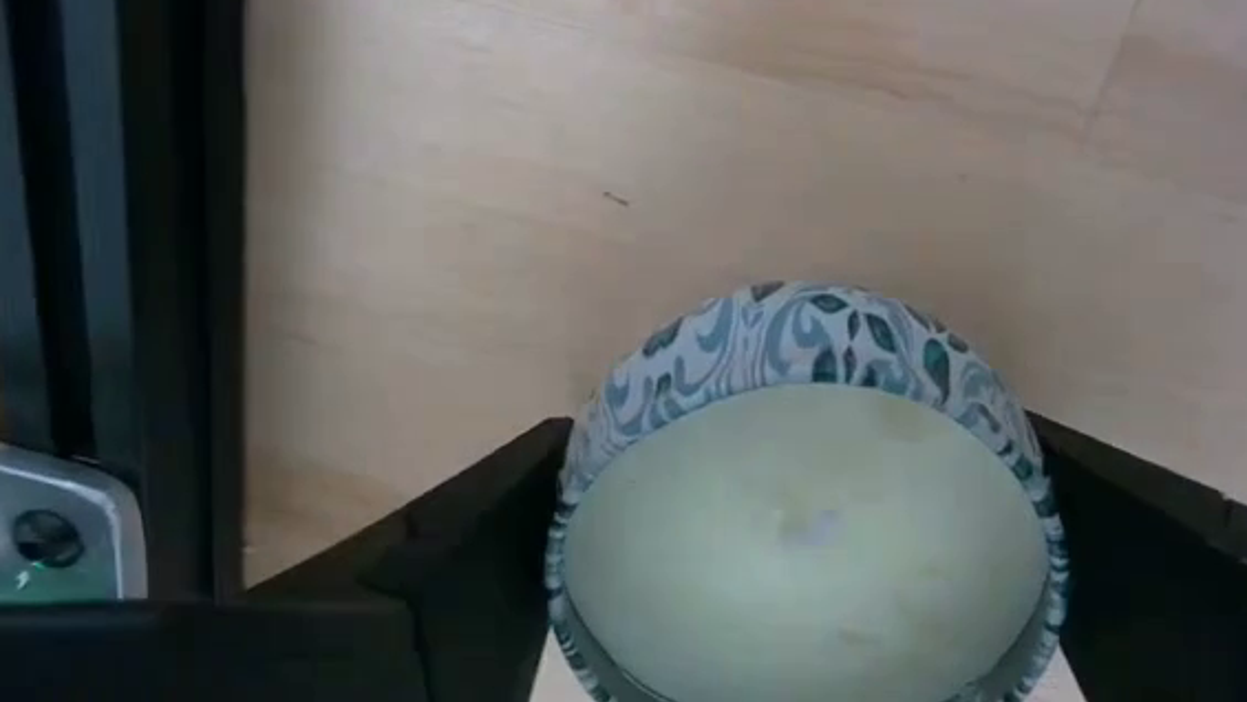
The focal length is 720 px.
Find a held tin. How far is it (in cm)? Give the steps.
Location: (806, 506)
Opposite edges: (559, 493), (1051, 493)
Span in the image = 1051 - 559 = 492 px
Actual span ≈ 5.6 cm
Distance from the camera = focal length × actual span / span in the image = 720 × 5.6 / 492 = 8.2 cm
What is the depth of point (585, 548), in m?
0.086
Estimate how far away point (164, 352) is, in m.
0.105
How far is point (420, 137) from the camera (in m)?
0.101
